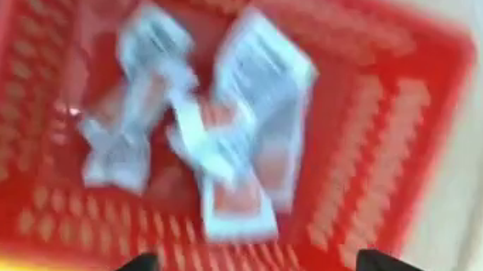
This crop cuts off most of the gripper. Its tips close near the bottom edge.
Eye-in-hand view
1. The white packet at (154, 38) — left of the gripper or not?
Yes.
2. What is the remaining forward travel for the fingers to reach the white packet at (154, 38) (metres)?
Approximately 0.088 metres.
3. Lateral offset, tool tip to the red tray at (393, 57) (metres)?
0.060 metres to the right.
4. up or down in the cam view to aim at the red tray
Up.
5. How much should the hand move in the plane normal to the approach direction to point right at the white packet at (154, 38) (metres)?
0.033 metres to the left, 0.049 metres up.
